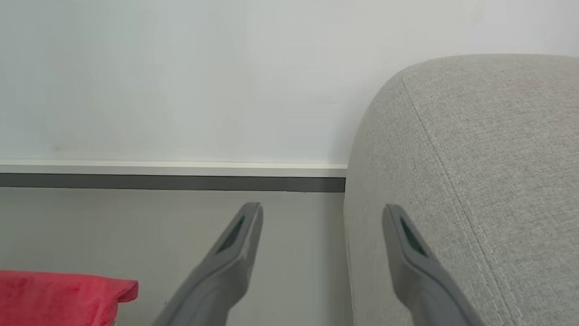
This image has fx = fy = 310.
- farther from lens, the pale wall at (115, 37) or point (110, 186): point (110, 186)
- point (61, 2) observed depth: 456 mm
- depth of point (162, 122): 564 mm
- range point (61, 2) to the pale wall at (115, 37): 73 mm
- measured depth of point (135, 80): 520 mm
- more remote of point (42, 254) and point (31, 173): point (31, 173)
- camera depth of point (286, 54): 479 mm
